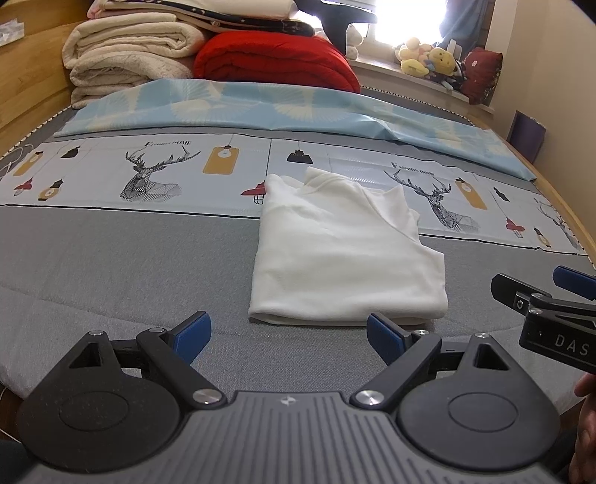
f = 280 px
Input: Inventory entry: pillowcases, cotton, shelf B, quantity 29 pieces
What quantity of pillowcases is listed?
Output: 29 pieces
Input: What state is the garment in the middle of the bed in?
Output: Folded and lying flat
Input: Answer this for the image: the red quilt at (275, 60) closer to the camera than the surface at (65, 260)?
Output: nope
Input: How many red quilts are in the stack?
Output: There is one red quilt.
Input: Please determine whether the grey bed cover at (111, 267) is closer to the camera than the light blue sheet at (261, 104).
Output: yep
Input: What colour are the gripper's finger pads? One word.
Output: Blue
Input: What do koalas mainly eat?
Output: Koalas mainly eat eucalyptus leaves.
